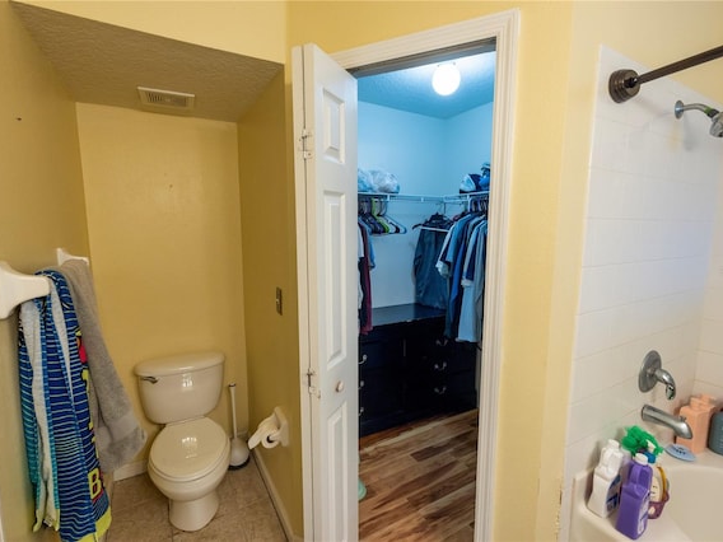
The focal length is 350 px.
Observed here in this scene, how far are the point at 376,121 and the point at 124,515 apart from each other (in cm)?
292

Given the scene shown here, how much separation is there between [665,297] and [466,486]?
1.45 m

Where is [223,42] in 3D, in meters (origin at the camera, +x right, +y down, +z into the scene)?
(-0.48, -0.80, 1.23)

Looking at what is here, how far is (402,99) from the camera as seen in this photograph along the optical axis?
2.60 meters

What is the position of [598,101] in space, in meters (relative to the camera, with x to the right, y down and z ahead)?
(0.64, -0.46, 0.96)

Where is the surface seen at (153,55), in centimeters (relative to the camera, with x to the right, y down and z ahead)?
(-75, -78, 126)

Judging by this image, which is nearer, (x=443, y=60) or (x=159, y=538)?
(x=443, y=60)

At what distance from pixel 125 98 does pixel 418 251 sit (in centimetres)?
211

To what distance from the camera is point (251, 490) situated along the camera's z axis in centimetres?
199

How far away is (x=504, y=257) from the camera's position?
1.01 metres

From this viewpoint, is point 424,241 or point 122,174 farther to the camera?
point 424,241

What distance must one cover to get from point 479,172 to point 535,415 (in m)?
2.25

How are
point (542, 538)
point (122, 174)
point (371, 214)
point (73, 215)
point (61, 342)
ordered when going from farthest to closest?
point (371, 214) > point (122, 174) > point (73, 215) > point (542, 538) > point (61, 342)

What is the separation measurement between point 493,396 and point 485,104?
2.42 metres

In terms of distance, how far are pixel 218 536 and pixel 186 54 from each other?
2.11m

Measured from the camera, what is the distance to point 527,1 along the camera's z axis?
0.91 meters

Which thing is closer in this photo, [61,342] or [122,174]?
[61,342]

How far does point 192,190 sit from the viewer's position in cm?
204

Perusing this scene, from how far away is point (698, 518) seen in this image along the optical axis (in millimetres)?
1321

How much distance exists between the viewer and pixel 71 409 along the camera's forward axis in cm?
89

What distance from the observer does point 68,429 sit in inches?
34.7

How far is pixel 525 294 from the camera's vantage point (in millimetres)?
999

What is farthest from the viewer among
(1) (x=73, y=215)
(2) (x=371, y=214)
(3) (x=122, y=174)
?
(2) (x=371, y=214)
